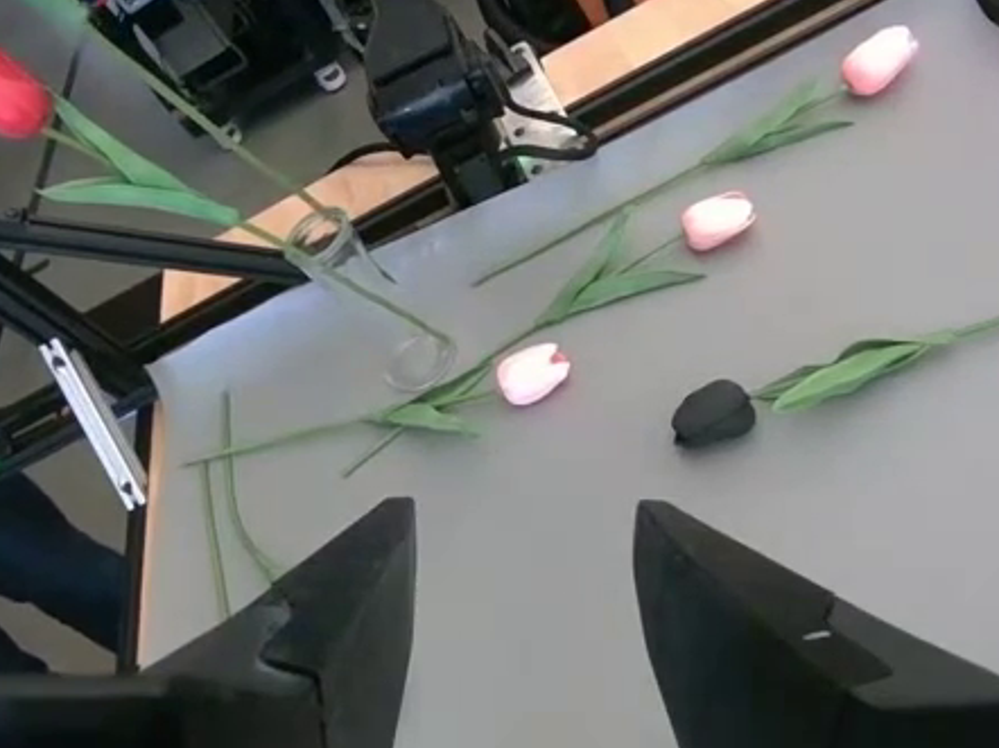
[request] For a two-finger grasp, how wide is the black tulip located at <713, 419> in centimeters? Number only.
[reply] 4.4
[request] what is distance of the black tulip located at <713, 419> to the camera
Give it in centimeters. Number only.
[reply] 40.6
